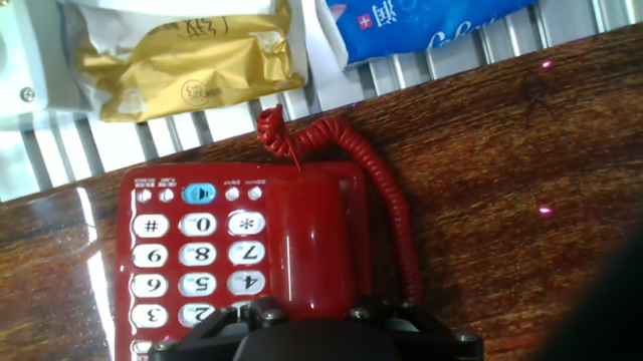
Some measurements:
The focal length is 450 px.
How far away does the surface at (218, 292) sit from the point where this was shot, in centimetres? 28.6 cm.
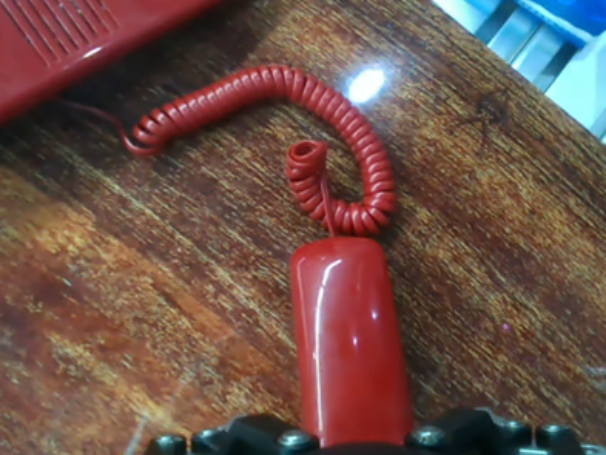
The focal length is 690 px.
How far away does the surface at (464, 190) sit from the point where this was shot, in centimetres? 34.6 cm.
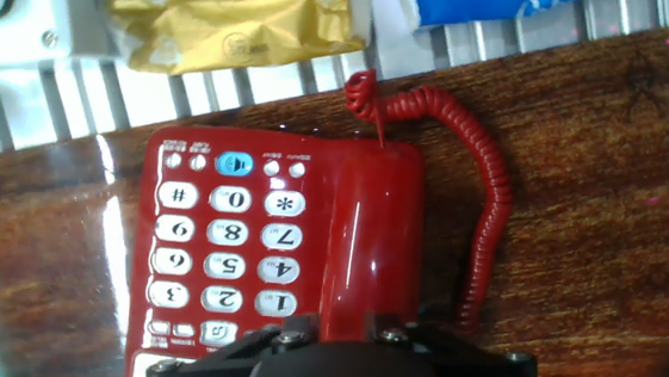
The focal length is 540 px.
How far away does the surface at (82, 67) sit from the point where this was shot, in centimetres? 33.8 cm.
